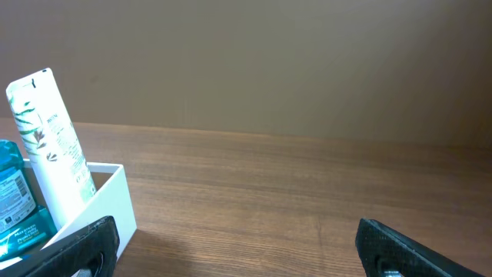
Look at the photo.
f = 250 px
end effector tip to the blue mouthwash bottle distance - 32.2 centimeters
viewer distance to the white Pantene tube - 22.2 centimeters
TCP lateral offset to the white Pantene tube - Left: 17.8 centimeters
